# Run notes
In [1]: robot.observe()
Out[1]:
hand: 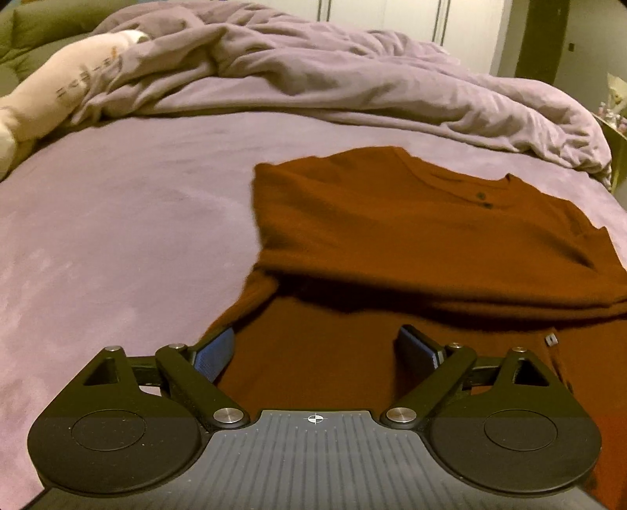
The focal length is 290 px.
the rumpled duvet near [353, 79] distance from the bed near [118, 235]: 447 millimetres
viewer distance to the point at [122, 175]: 303 millimetres
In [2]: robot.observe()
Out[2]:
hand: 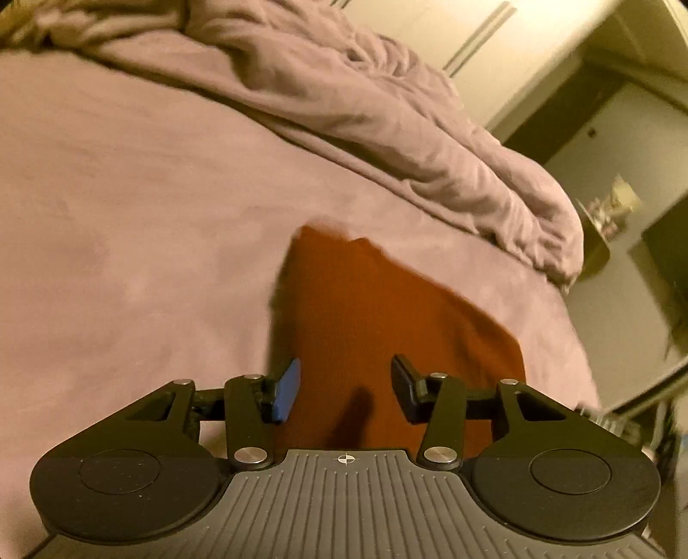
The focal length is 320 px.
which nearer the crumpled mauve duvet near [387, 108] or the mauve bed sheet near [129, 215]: the mauve bed sheet
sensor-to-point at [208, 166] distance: 299 millimetres
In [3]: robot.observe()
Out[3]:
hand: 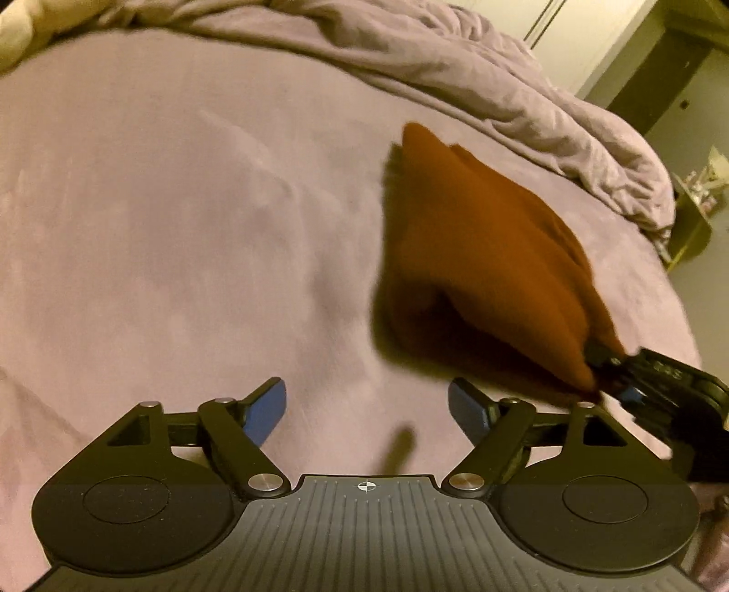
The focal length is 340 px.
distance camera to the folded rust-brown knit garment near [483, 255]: 193 millimetres
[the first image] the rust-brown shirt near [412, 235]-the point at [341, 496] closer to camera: the point at [341, 496]
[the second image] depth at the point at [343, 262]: 254 millimetres
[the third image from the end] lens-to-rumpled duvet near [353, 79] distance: 447 millimetres
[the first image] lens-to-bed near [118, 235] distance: 226 millimetres
